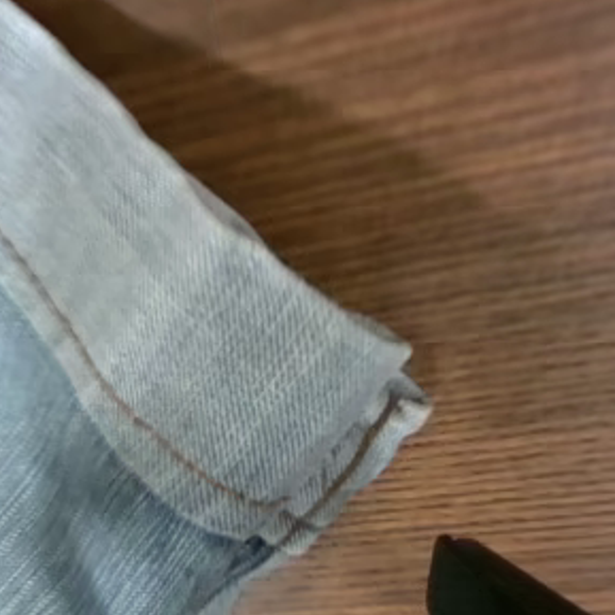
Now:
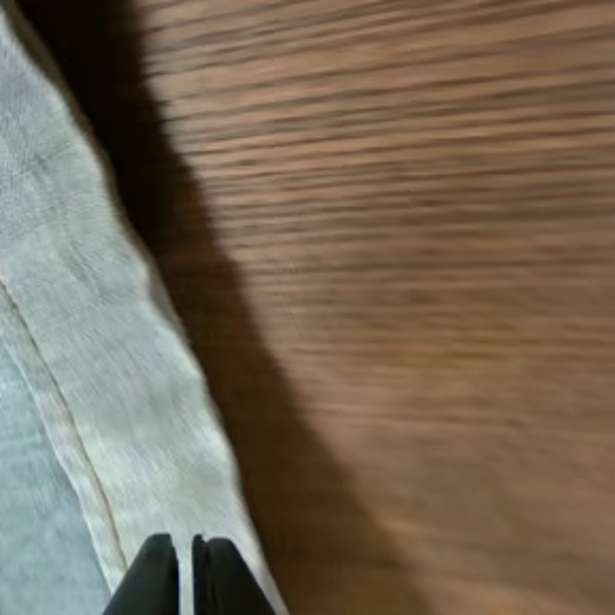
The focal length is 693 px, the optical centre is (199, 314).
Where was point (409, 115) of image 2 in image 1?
[471, 151]
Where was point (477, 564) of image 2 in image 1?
[578, 568]
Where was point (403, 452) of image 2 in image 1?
[494, 470]
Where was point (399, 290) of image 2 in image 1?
[476, 314]
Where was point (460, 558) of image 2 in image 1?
[561, 566]
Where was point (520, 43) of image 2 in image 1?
[566, 78]
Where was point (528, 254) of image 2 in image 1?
[594, 263]
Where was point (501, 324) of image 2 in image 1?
[576, 331]
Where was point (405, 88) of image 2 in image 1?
[465, 127]
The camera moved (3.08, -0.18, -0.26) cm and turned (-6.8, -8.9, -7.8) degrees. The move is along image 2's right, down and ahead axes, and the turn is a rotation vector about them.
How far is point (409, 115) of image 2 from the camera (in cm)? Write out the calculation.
In image 1: (471, 151)
Lens distortion: small
Corrected for the turn = (471, 151) rotated by (6.8, 8.9, 7.8) degrees = (645, 95)
Shift in x = 645 - 409 = 236 px
Pixels from centre = 645 - 199 = 446 px
Depth = (focal length * move right - pixels from centre * move ahead) / shift = (693 * 3.08 - 446 * (-0.26)) / 236 = (2134.44 - (-115.96)) / 236 = 2250.4 / 236 = 9.5 cm
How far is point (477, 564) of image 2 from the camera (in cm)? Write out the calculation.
In image 1: (578, 568)
Lens distortion: small
Corrected for the turn = (578, 568) rotated by (6.8, 8.9, 7.8) degrees = (675, 557)
Shift in x = 675 - 477 = 198 px
Pixels from centre = 675 - 199 = 476 px
Depth = (focal length * move right - pixels from centre * move ahead) / shift = (693 * 3.08 - 476 * (-0.26)) / 198 = (2134.44 - (-123.76)) / 198 = 2258.2 / 198 = 11.4 cm
